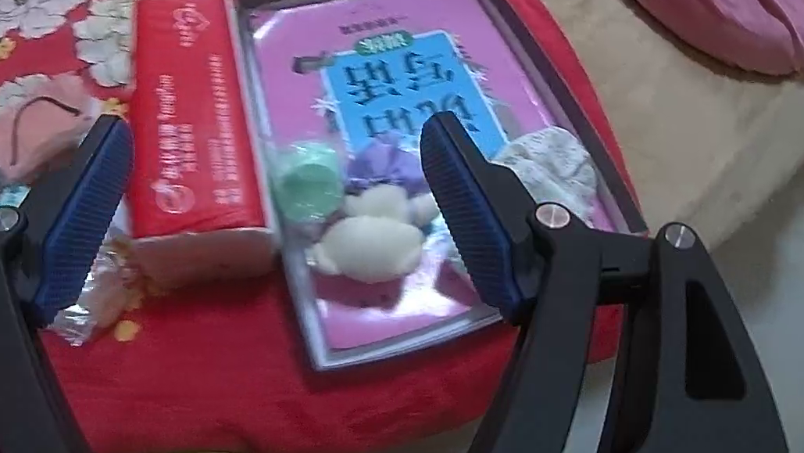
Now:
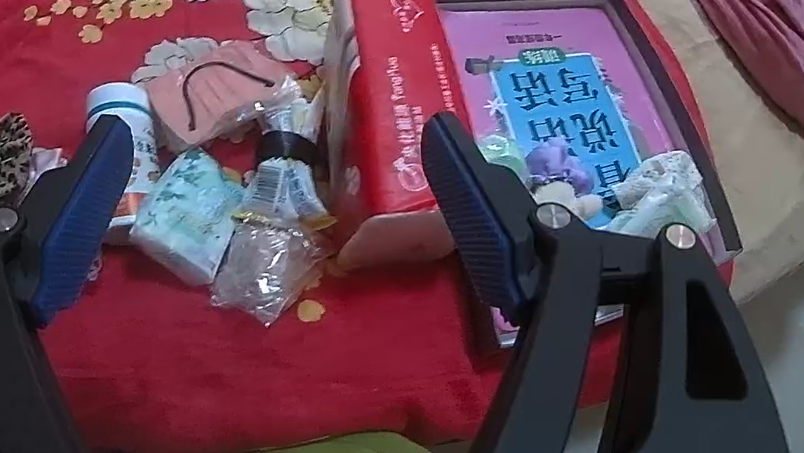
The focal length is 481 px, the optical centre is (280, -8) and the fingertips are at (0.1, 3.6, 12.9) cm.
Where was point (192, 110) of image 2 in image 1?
[16, 146]
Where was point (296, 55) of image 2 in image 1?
[118, 79]
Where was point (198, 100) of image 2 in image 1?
[21, 136]
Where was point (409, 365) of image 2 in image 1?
[231, 385]
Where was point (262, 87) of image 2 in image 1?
[71, 116]
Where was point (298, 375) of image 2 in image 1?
[120, 393]
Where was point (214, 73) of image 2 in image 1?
[38, 108]
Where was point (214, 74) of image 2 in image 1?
[38, 109]
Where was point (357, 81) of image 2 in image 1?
[136, 103]
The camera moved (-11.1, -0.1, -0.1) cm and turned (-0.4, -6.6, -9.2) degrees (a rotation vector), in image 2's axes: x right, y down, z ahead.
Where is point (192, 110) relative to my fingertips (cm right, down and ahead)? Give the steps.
Match in image 1: (16, 146)
Lens distortion: too large to triangulate
Depth ~ 32.0 cm
Right of the camera ~ -6.0 cm
Down from the camera ~ 8.1 cm
From the fingertips = (right, down, depth) - fingertips = (-6.0, 8.1, 32.0) - (0.1, 3.6, 12.9) = (-6.1, 4.5, 19.1) cm
Between the fingers? no
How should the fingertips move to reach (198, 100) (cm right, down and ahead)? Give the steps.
Match in image 1: (21, 136)
Lens distortion: too large to triangulate
Depth ~ 32.9 cm
Right of the camera ~ -5.8 cm
Down from the camera ~ 7.6 cm
From the fingertips = (right, down, depth) - fingertips = (-5.8, 7.6, 32.9) - (0.1, 3.6, 12.9) = (-5.9, 4.0, 20.0) cm
Between the fingers? no
